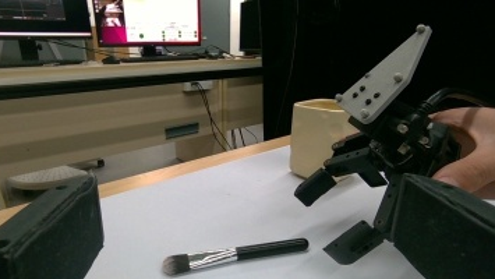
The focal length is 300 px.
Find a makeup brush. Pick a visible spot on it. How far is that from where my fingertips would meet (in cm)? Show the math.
Where the fingertips would meet: at (239, 187), depth ≈ 11.4 cm
Makeup brush: at (183, 262), depth ≈ 27.5 cm
Ahead = object depth - fingertip depth = 27.5 - 11.4 = 16.1 cm
Right of the fingertips ≈ -3.7 cm
Down from the fingertips ≈ 7.9 cm
Total distance = √(ahead² + right² + down²) = √(16.1² + (-3.7)² + 7.9²) = 18.3 cm
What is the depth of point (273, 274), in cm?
27.0
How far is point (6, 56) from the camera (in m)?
1.723
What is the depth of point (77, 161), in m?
1.414
